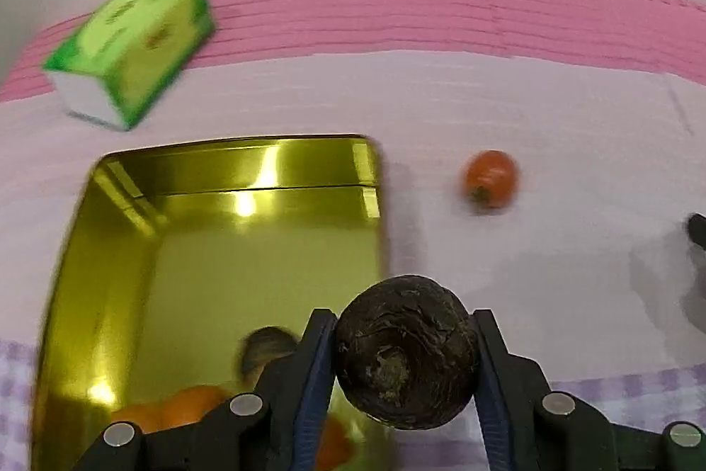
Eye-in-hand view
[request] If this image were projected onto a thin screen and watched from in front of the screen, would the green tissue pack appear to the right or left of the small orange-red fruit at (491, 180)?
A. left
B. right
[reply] A
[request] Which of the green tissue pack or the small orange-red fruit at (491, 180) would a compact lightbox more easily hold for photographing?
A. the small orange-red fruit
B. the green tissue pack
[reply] A
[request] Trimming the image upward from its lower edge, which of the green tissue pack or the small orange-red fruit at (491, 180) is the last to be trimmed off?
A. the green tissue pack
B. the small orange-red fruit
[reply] A
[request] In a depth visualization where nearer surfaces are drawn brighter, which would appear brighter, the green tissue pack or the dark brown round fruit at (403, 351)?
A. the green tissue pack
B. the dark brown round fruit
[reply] B
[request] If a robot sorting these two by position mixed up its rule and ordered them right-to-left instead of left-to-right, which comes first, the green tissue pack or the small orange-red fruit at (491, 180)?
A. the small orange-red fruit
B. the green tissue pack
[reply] A
